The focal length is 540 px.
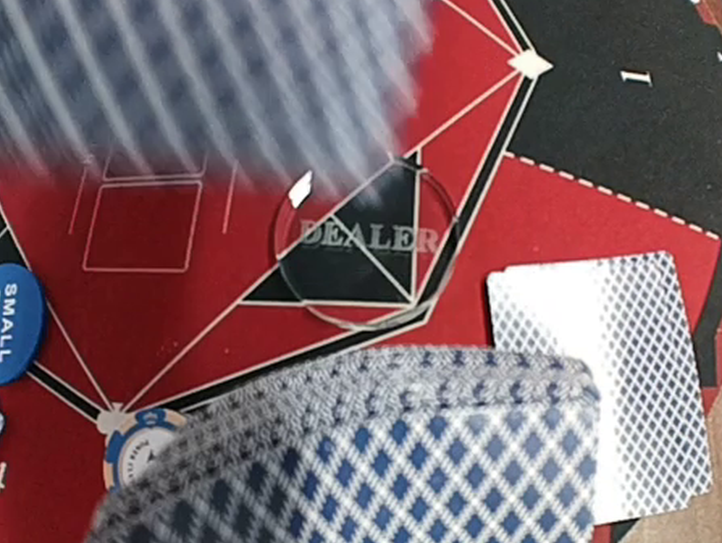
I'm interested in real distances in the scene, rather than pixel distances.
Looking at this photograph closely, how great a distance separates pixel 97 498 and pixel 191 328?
0.230 ft

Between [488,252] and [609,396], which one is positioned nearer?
[609,396]

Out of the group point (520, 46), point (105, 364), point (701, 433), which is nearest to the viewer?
point (701, 433)

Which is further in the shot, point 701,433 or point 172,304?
point 172,304

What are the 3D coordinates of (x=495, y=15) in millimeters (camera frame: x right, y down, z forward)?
(54, -110, 209)

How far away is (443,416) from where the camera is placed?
5.1cm

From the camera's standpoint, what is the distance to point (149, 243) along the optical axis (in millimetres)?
191

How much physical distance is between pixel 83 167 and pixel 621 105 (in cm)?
21.8

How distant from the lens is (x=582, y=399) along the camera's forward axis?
54mm

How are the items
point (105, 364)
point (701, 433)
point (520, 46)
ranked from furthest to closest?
point (520, 46) > point (105, 364) > point (701, 433)

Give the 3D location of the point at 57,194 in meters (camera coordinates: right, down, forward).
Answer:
(-0.127, -0.034, 0.203)

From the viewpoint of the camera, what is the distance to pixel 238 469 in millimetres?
44

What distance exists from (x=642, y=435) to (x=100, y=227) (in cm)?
20.8

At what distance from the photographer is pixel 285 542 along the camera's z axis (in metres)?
0.046

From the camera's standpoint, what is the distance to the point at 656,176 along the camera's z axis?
0.592 feet

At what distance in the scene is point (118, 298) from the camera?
18.6 centimetres

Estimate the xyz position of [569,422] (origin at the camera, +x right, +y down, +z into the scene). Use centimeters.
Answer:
(2.2, 1.6, 5.3)

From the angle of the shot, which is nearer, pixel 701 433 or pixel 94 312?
pixel 701 433

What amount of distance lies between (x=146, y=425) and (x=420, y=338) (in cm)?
9.2

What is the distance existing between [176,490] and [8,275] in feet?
0.648

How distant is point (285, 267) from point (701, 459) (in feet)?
0.503

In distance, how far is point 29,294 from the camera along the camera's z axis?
18.7 cm

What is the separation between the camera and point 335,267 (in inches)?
7.01
